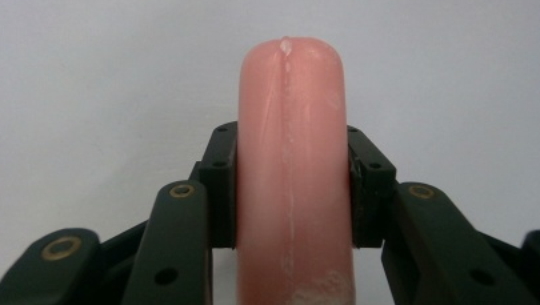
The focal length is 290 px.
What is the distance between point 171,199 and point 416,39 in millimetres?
168

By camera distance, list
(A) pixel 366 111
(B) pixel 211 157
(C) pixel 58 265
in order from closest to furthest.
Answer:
(C) pixel 58 265
(B) pixel 211 157
(A) pixel 366 111

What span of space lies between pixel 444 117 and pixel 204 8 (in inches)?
5.85

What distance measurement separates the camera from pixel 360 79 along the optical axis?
0.532 ft

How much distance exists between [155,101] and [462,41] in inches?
7.10

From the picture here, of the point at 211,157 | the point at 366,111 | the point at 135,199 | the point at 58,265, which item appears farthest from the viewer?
the point at 366,111

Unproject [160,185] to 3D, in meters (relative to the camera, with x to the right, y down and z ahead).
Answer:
(-0.053, 0.016, 0.140)

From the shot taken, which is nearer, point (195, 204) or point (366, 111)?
point (195, 204)

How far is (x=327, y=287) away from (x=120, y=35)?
163mm

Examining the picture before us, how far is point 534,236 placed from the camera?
6.1 centimetres

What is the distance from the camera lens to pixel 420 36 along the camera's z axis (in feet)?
0.563

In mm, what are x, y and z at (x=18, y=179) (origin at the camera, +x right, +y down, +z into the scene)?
(-120, 13, 136)

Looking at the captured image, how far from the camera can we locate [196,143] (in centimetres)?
14.6

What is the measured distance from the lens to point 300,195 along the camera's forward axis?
7.2cm

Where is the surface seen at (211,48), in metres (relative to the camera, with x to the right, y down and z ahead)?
(-0.032, -0.057, 0.159)

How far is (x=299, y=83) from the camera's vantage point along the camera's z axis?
79mm

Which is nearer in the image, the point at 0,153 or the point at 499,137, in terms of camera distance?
the point at 0,153

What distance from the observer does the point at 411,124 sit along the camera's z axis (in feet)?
0.518

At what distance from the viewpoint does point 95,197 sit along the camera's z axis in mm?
136

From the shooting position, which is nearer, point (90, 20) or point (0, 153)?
point (0, 153)

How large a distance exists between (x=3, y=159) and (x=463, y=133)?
0.236 meters

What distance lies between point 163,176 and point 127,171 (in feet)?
0.058

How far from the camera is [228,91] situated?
0.506 ft
